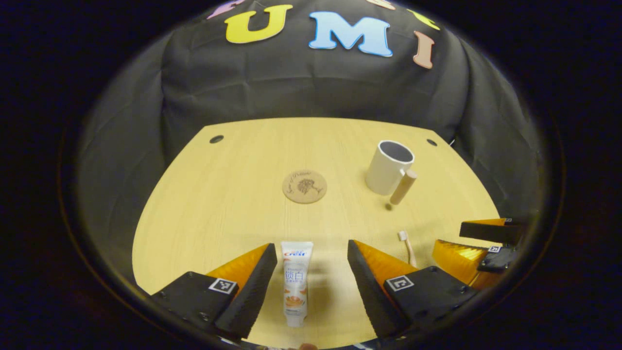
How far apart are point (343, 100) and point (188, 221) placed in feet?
2.716

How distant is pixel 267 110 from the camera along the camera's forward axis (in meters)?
0.710

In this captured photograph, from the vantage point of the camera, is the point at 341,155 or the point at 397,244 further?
the point at 341,155

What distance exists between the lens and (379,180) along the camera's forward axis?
29.6 cm

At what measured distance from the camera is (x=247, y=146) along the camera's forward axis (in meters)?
0.455

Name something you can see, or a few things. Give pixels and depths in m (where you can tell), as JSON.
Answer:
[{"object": "toothpaste", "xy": [296, 282]}, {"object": "round coaster", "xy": [304, 186], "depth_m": 0.331}, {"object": "pale wood table", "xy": [233, 204], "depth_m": 0.286}, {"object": "white cup", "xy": [388, 167], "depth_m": 0.265}]

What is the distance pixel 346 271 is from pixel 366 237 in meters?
0.077

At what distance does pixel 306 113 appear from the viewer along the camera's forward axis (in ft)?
2.433

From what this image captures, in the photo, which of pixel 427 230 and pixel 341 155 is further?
pixel 341 155

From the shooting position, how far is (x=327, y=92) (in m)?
0.653

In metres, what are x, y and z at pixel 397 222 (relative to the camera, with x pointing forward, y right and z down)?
(0.262, 0.174, 0.105)

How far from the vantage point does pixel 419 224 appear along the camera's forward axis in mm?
252

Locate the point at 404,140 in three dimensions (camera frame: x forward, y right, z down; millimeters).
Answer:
(508, 363, -161)

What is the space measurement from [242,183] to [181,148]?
882mm

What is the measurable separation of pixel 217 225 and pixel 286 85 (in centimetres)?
71.8

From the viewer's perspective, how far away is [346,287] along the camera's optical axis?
0.173 m

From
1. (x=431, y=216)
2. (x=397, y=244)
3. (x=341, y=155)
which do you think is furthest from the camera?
(x=341, y=155)

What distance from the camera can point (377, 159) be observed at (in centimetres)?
28.5
